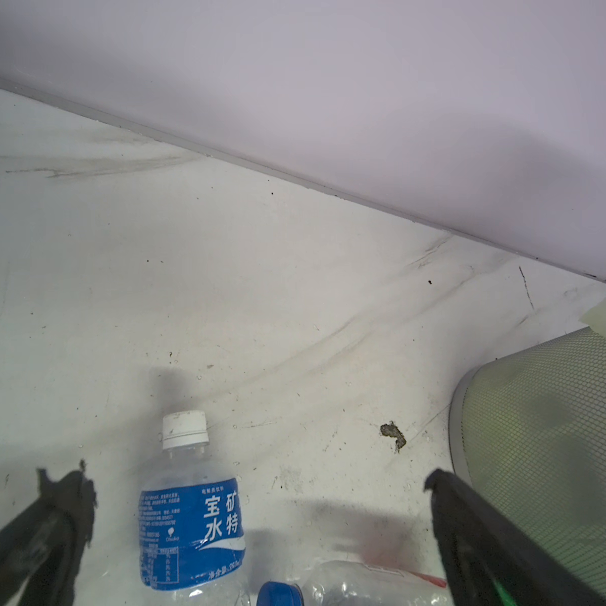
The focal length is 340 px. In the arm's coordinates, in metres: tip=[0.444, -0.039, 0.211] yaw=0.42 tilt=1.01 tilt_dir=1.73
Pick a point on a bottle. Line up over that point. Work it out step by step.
Bottle: pixel (190, 512)
Spot straight below the gripper: (183, 492)
Gap right in the image: about 0.004 m
Gap up in the image: about -0.010 m
Image right, in the arm's axes = (cos(yaw), sin(yaw)) = (cos(0.42), sin(0.42)) = (0.913, 0.408)
Image up, in the arm's axes = (-sin(yaw), cos(yaw)) = (-0.408, 0.913)
Move = gap right * image right + gap up * image up = 0.004 * (0.913, 0.408) + (-0.010) * (-0.408, 0.913) = (0.008, -0.007) m
New position = tip + move = (0.444, -0.039) + (0.008, -0.007) = (0.452, -0.046) m
Length of the move = sqrt(0.008^2 + (-0.007)^2) = 0.011 m
Lined up before moving (within 0.02 m)? 0.011 < 0.02, so yes
